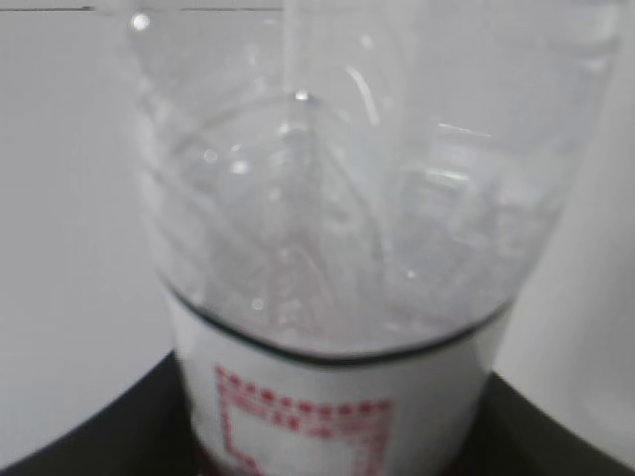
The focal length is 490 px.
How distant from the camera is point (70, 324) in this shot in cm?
33.6

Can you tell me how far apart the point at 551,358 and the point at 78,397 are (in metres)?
0.299

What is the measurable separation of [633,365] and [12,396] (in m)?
0.363

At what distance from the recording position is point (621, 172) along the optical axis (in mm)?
215

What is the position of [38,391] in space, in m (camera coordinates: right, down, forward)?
(-0.187, 0.114, 0.331)

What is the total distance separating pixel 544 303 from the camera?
0.894 feet

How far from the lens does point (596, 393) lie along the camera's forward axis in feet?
0.778

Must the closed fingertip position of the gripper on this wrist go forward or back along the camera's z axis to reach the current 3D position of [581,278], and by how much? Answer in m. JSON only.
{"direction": "forward", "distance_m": 0.122}

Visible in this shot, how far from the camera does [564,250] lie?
0.253m

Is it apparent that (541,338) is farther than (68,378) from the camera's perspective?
No

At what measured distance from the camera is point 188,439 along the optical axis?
0.092 metres

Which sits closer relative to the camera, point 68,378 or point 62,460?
point 62,460

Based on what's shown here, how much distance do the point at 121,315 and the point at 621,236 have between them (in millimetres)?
299

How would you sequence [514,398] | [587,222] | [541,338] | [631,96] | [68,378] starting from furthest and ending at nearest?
1. [68,378]
2. [541,338]
3. [587,222]
4. [631,96]
5. [514,398]

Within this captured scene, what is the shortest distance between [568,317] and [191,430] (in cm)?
22.2

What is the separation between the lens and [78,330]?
1.101ft

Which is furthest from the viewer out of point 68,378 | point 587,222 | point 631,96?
point 68,378

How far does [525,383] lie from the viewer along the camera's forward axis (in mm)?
295

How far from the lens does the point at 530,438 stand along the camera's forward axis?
75 millimetres

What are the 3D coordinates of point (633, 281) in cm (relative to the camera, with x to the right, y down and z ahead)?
(13.6, 2.5, 21.1)

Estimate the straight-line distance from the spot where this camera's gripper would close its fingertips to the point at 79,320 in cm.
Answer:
27.3

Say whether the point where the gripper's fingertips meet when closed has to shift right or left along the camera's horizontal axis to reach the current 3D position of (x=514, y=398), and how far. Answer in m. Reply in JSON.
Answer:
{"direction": "right", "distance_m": 0.033}

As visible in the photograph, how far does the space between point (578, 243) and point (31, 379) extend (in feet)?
1.134

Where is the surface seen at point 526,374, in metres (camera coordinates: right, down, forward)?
(0.124, 0.091, 0.293)

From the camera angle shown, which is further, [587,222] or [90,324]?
[90,324]

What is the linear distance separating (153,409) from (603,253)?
21.7 centimetres

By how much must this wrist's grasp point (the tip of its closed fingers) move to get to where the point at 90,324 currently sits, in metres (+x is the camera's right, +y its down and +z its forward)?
(-0.157, 0.039, 0.216)
